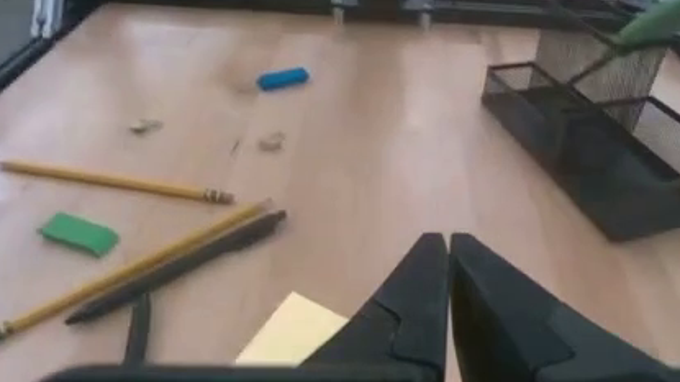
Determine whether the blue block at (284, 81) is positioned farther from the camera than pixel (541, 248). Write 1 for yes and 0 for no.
1
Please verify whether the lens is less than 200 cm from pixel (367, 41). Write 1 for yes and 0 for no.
1
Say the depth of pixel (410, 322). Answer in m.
0.069 m
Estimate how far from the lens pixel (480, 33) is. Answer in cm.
63.3 cm
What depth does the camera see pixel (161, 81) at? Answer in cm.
53.6 cm
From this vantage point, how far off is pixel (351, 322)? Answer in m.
0.070 m
